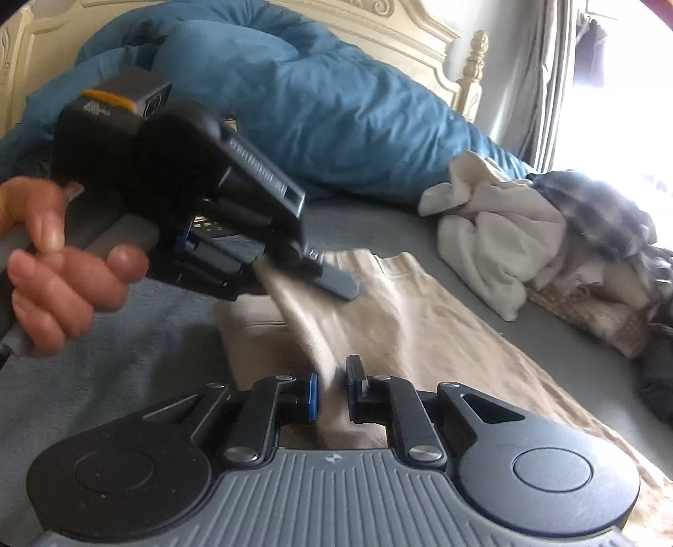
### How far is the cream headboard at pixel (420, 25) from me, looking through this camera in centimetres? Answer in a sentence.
Along the camera's viewing axis, the cream headboard at pixel (420, 25) is 86.7 centimetres out.

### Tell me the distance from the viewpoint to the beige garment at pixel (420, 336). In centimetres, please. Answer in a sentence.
The beige garment at pixel (420, 336) lies at roughly 20.3 centimetres from the camera.

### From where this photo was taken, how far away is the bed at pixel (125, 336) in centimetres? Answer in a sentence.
The range from the camera to the bed at pixel (125, 336) is 18.3 centimetres.

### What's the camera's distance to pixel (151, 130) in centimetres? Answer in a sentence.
The range from the camera to pixel (151, 130) is 10.0 centimetres.

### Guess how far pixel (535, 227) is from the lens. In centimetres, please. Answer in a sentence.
The camera is separated from pixel (535, 227) by 36.0 centimetres.

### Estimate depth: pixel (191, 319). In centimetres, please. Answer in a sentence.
The depth of pixel (191, 319) is 21.8 centimetres.

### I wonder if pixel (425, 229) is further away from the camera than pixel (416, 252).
Yes

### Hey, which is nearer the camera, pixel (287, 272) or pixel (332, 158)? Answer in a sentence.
Of pixel (287, 272) and pixel (332, 158), nearest the camera position is pixel (287, 272).

